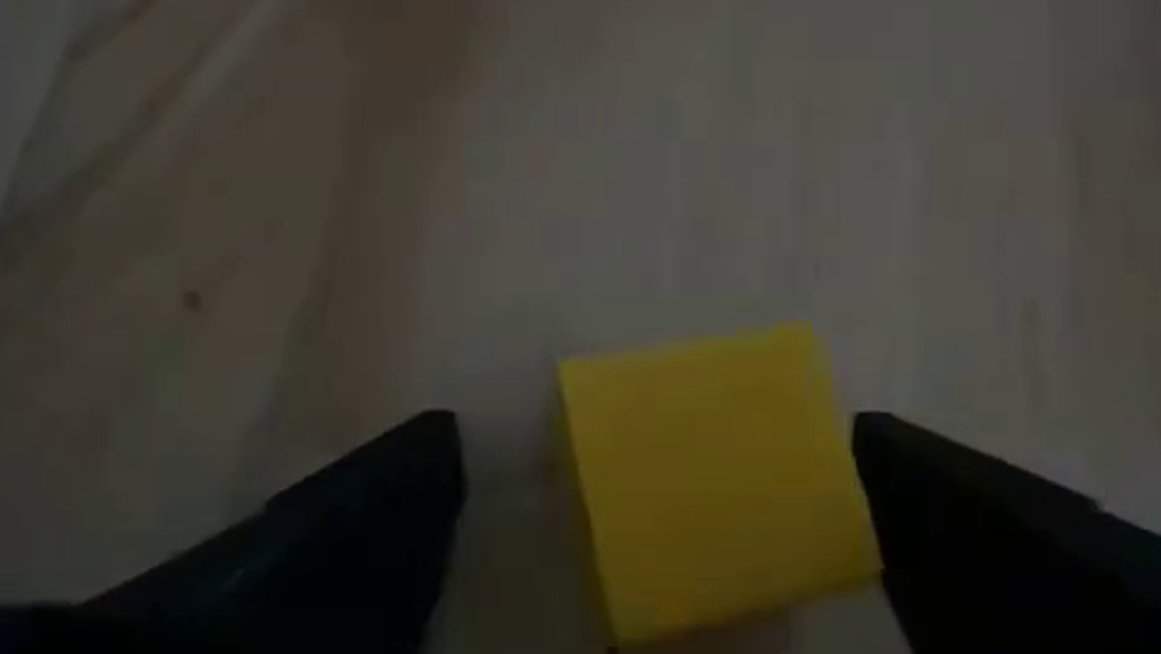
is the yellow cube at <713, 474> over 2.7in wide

No.

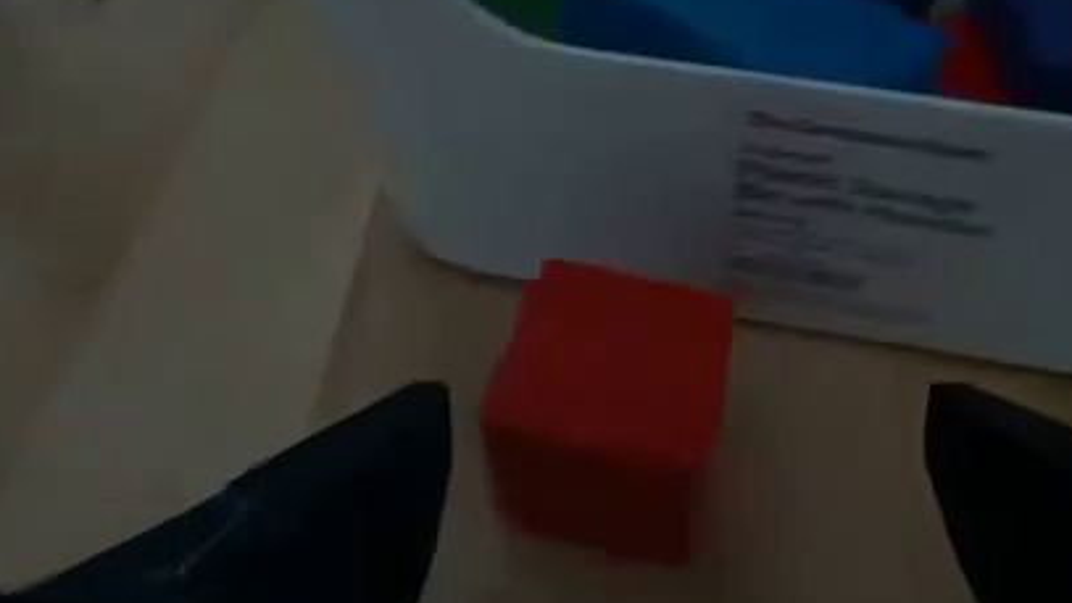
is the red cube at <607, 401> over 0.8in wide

Yes.

